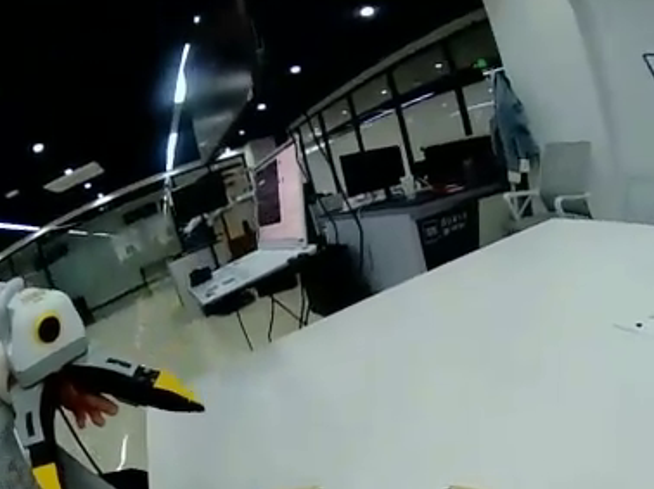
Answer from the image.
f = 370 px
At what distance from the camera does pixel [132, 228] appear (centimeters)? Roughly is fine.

519 centimeters

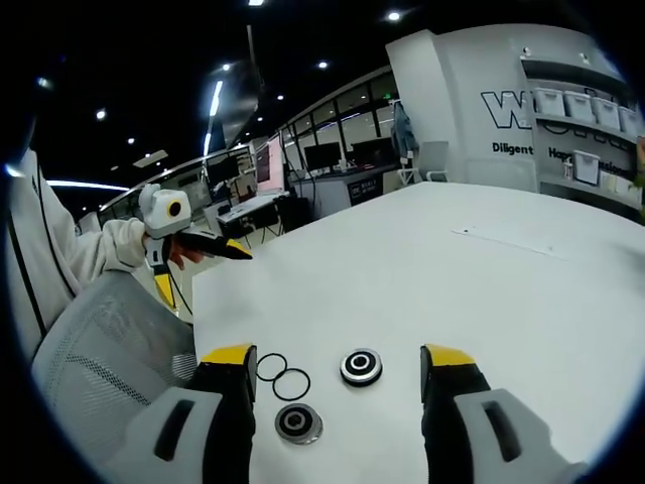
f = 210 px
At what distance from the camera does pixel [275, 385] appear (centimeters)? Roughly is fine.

20 centimeters

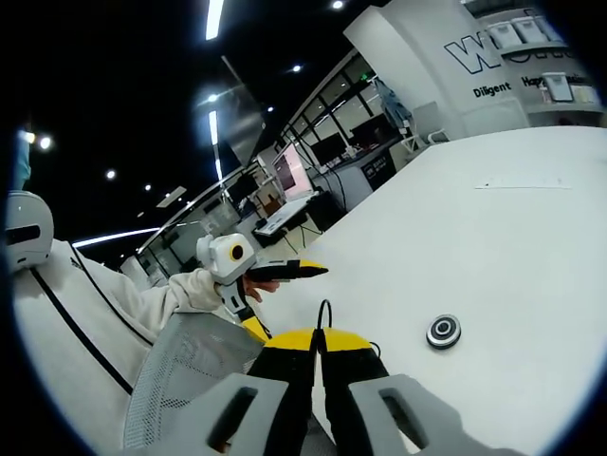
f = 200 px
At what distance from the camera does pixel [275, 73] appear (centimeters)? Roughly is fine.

259 centimeters

